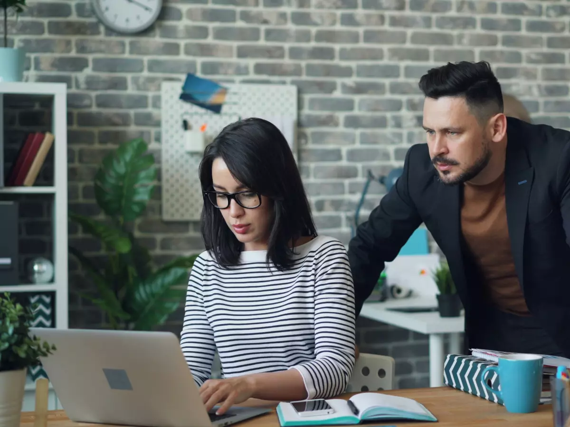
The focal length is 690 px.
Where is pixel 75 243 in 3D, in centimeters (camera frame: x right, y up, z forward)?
(-96, -14, 318)

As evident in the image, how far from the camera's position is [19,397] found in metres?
1.08

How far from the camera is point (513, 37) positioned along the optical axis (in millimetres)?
3639

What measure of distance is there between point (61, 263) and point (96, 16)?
1.15 m

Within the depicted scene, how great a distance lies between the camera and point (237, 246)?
5.73ft

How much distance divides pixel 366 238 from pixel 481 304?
0.39 m

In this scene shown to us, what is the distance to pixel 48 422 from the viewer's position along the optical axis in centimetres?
126

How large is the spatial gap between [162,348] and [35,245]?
88.1 inches

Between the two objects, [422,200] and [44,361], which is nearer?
[44,361]

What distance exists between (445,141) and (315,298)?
0.57m

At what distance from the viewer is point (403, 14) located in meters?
3.52

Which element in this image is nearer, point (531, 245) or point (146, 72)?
point (531, 245)

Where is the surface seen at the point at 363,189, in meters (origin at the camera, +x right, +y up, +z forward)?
(0.40, 0.12, 3.49)

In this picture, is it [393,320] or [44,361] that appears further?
[393,320]

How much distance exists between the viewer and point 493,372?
131 centimetres

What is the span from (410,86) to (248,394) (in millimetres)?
2535

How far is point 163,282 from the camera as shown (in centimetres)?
296

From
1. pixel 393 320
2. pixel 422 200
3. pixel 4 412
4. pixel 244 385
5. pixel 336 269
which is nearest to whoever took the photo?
pixel 4 412

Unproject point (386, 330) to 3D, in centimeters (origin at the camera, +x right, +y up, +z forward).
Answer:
(51, -59, 349)

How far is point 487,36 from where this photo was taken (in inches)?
142

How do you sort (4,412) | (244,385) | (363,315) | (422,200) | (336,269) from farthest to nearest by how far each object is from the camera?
(363,315), (422,200), (336,269), (244,385), (4,412)

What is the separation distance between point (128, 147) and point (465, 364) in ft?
6.50

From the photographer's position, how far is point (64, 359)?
1171 mm
